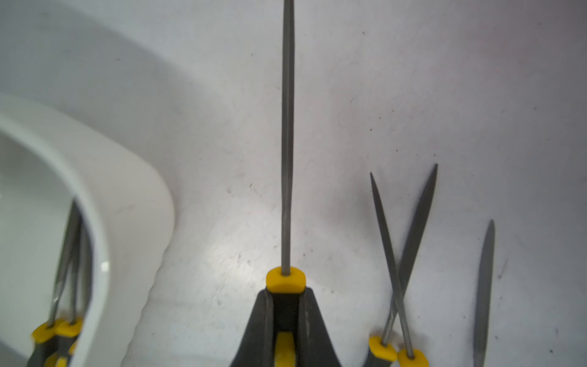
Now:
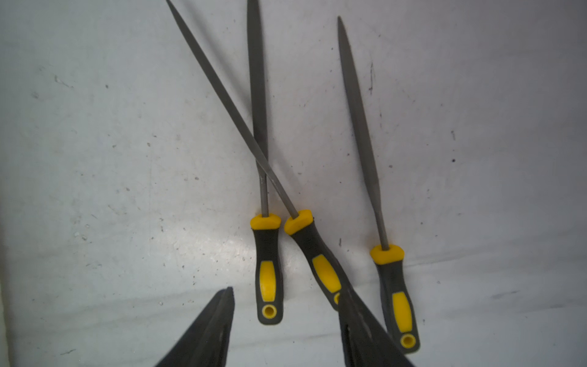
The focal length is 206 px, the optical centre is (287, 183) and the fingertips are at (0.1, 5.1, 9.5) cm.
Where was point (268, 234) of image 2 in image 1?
[382, 362]
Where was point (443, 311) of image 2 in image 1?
out of view
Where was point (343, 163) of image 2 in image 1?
[458, 322]
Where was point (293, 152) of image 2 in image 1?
[419, 300]
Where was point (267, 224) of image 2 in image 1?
[385, 354]
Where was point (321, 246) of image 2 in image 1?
out of view
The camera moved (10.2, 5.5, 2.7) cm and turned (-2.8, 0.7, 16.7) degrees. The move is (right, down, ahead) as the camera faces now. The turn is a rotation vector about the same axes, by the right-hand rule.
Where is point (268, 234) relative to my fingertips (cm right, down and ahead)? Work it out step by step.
Match in image 1: (382, 362)
Lens distortion: small
Without the rotation = (382, 362) rotated by (2.8, -0.7, -16.7) degrees = (420, 312)
Shift in x = 420 - 268 = 152 px
Pixels from centre = 420 - 287 = 133 px
Depth = (focal length × move right - pixels from centre × move ahead) / shift = (206 × 10.2 - 133 × 2.7) / 152 = (2101.2 - 359.1) / 152 = 1742.1 / 152 = 11.5 cm
Right of the camera ≈ -1.0 cm
Down from the camera ≈ 2.6 cm
Offset = (right, down, depth) - fingertips = (-1.0, 2.6, 11.5) - (0.1, 5.1, 9.5) = (-1.1, -2.5, 2.0) cm
Would closing now pinch that exact spot? no
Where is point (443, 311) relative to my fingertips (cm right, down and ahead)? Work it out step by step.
Match in image 1: out of view, so can't triangulate
Depth by eye ≈ 13.3 cm
Right of the camera ≈ 10.1 cm
Down from the camera ≈ 7.7 cm
Offset = (right, down, depth) - fingertips = (10.1, 7.7, 13.3) - (0.1, 5.1, 9.5) = (10.0, 2.6, 3.8) cm
Would closing now pinch that exact spot? no
